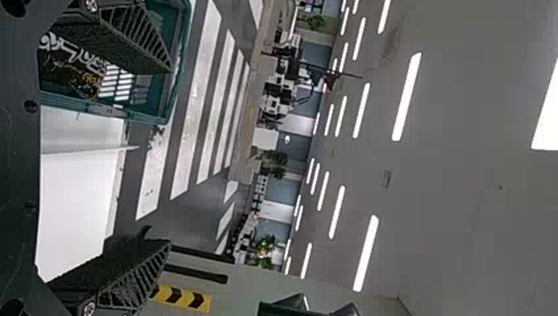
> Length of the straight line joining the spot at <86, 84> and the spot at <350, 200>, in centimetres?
It comes to 572.8 centimetres.
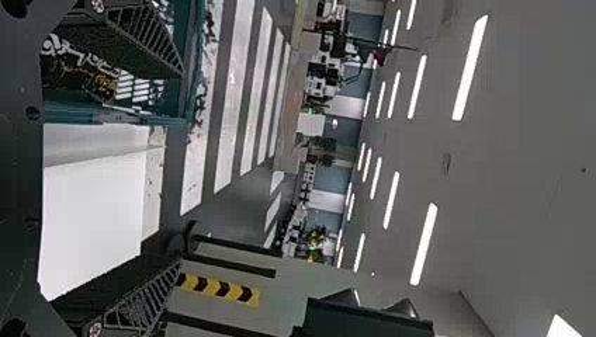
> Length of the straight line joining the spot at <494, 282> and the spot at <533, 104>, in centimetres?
It comes to 151.9 centimetres.
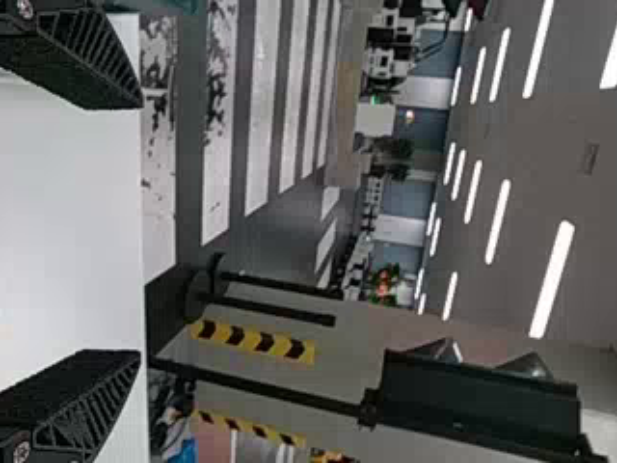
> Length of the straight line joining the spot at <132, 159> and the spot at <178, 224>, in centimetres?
It comes to 176.4 centimetres.
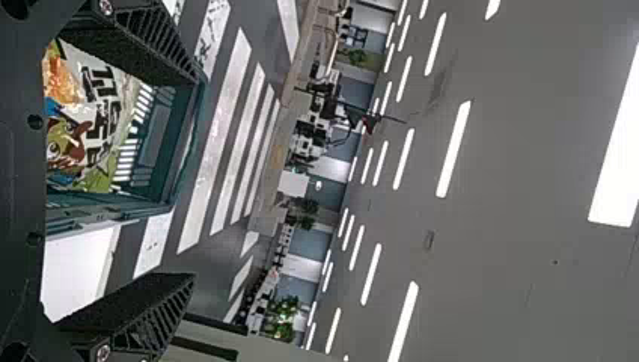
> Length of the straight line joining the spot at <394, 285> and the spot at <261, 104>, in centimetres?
It comes to 342.9 centimetres.
